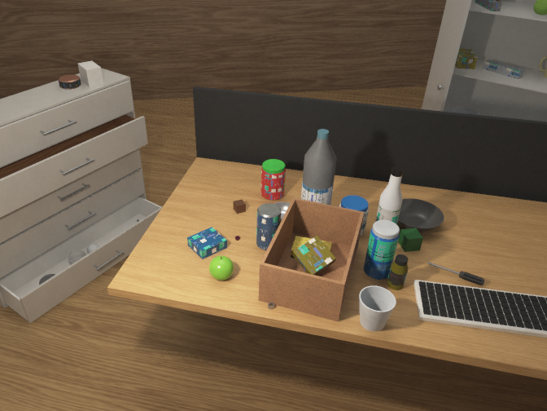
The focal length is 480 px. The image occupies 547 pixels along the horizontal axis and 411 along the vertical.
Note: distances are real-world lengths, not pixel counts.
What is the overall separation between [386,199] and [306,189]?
219 mm

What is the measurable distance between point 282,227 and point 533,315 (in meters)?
0.632

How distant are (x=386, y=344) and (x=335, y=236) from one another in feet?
1.179

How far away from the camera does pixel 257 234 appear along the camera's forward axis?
132.9 cm

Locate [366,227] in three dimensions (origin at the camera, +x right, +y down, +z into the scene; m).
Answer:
(0.280, 0.067, 1.451)

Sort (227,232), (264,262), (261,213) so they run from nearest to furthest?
(264,262) → (261,213) → (227,232)

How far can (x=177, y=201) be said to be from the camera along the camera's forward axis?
5.002 ft

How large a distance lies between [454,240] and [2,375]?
159.2 cm

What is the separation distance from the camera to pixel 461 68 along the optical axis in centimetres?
261.6

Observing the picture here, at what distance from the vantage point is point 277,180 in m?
1.506

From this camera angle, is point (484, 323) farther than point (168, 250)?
No

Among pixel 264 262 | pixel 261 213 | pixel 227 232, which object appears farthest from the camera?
pixel 227 232

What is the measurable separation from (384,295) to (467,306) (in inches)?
8.56

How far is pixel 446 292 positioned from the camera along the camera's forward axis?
1215 millimetres

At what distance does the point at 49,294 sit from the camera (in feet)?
6.131

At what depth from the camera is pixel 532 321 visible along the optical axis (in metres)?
1.148

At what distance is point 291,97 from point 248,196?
0.364 m

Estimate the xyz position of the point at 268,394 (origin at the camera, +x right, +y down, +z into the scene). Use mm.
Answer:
(-19, 653, 1650)

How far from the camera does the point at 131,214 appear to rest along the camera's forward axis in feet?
7.948

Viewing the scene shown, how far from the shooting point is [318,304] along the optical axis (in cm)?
112.9

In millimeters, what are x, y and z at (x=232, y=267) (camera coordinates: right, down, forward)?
(-106, 160, 1221)
